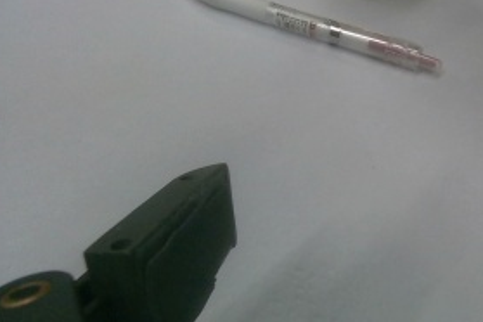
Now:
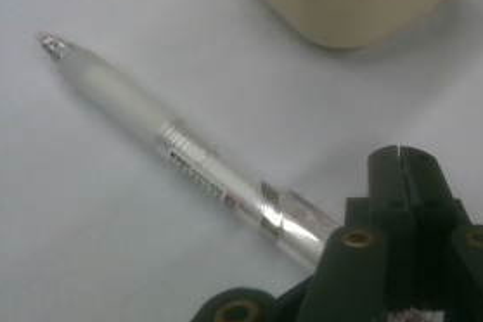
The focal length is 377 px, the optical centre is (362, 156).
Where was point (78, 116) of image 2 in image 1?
[221, 12]
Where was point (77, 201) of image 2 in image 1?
[223, 42]
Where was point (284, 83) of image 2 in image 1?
[326, 2]
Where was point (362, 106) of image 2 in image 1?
[370, 12]
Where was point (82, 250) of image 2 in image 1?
[228, 58]
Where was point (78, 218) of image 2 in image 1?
[225, 48]
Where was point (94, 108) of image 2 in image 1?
[228, 9]
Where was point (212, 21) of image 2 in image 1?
out of view
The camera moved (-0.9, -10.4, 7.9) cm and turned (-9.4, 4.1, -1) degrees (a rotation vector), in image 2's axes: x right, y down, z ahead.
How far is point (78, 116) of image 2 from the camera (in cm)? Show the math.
In image 1: (221, 12)
Lens distortion: small
With the camera's turn undone = (221, 12) rotated by (9.4, -4.1, 1) degrees = (179, -74)
Parallax in y = -74 - 116 = -190 px
Pixels from centre = -74 - 156 = -230 px
Depth = (focal length * move down - pixels from centre * move ahead) / parallax = (377 * (-10.4) - (-230) * 7.9) / (-190) = (-3920.8 - (-1817)) / (-190) = -2103.8 / (-190) = 11.1 cm
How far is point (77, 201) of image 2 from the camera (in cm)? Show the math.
In image 1: (223, 42)
Lens distortion: small
With the camera's turn undone = (223, 42) rotated by (9.4, -4.1, 1) degrees = (183, -38)
Parallax in y = -38 - 201 = -239 px
Pixels from centre = -38 - 156 = -194 px
Depth = (focal length * move down - pixels from centre * move ahead) / parallax = (377 * (-10.4) - (-194) * 7.9) / (-239) = (-3920.8 - (-1532.6)) / (-239) = -2388.2 / (-239) = 10.0 cm
